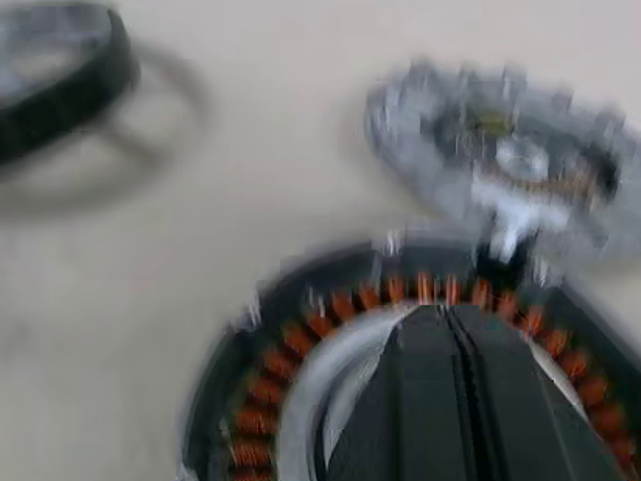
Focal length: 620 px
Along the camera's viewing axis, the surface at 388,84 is 0.177 metres out.
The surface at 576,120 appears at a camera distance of 0.185 metres.
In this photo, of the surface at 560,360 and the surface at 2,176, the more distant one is the surface at 2,176.
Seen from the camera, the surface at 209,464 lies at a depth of 0.112 metres.
